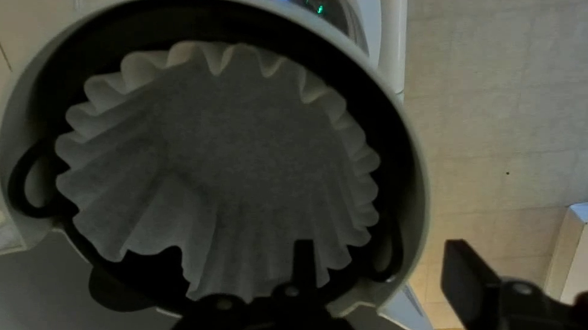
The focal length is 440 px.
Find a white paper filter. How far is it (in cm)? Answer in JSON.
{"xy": [219, 156], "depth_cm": 21.8}
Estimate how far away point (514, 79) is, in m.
1.32
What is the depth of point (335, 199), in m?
0.20
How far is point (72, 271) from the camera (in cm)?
19.0
